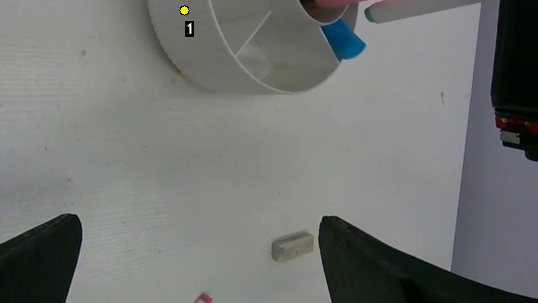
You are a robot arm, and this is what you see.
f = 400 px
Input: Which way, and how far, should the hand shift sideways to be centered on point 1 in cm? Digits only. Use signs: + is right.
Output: -1.3
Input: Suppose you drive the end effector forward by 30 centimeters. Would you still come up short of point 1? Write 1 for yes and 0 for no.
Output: 0
